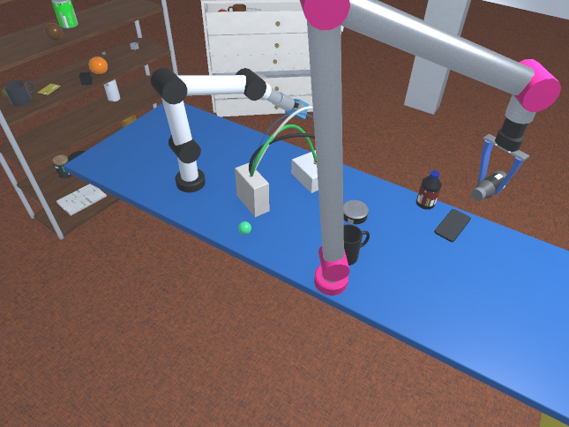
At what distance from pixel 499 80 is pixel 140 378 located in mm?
1625

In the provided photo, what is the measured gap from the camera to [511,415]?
1660 millimetres

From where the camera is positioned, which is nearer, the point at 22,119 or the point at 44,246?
the point at 22,119

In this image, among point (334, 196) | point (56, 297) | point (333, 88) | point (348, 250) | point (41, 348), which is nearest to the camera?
point (333, 88)

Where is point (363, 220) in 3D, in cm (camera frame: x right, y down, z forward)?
(24.9, 2.1, 138.9)

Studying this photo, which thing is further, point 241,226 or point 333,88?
point 241,226

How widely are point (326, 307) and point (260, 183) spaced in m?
0.872

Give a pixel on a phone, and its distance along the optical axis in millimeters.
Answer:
(452, 225), 1392 millimeters

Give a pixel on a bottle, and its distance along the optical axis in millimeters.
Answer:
(489,186), 1007 millimeters

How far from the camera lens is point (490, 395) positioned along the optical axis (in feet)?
5.629

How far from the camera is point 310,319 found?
6.409ft

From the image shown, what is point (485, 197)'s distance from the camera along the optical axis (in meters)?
1.015

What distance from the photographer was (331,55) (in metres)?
0.736

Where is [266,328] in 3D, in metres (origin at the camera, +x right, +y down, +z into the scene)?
(-0.074, 0.499, 1.921)

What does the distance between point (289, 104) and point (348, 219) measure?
0.455 m

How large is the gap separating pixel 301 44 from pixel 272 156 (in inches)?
55.49

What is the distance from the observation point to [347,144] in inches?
113.74

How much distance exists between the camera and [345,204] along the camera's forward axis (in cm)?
141.5

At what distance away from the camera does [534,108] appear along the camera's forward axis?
0.839 meters

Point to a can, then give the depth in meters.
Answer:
[355,212], 1.390 meters
